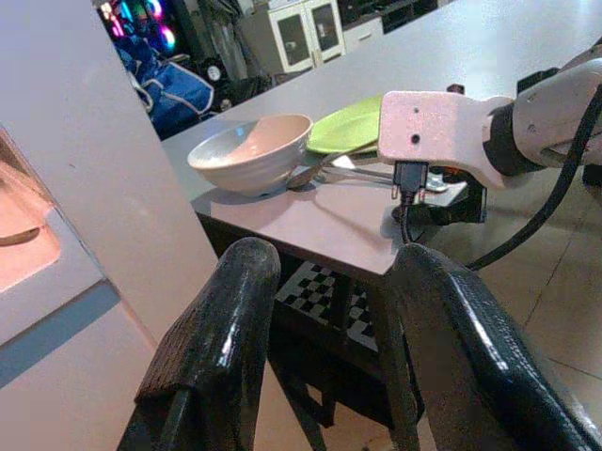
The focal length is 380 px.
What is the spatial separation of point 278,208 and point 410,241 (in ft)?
0.573

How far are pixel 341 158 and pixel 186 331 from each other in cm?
41.1

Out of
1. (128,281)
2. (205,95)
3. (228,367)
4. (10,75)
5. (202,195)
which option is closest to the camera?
(228,367)

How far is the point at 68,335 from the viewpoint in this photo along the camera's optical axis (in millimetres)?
295

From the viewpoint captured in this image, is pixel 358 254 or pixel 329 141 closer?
pixel 358 254

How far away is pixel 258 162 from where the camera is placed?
392 mm

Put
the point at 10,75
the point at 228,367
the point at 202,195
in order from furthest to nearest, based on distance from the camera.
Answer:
the point at 202,195 > the point at 10,75 > the point at 228,367

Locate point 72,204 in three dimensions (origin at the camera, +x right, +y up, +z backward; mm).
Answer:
(-165, 16, -268)

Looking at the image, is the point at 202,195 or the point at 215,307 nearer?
the point at 215,307

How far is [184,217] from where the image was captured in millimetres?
331

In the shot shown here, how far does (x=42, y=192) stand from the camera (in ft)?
0.873

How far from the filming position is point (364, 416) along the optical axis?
86.8cm

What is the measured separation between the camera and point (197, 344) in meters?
0.062

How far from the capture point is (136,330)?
1.095ft

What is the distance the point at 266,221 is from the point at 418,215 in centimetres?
15.8

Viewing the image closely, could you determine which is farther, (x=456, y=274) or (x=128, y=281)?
(x=128, y=281)

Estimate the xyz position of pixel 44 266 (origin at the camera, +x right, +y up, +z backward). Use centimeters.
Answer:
(-18.4, -2.8, -26.7)

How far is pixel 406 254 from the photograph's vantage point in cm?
9.4

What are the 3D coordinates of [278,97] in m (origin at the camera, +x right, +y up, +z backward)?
(-0.063, 0.295, -0.871)

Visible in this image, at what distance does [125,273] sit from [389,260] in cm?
21.0

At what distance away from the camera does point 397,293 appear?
10.2 centimetres

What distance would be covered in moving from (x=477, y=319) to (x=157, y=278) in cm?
30.7

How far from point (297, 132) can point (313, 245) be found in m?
0.184
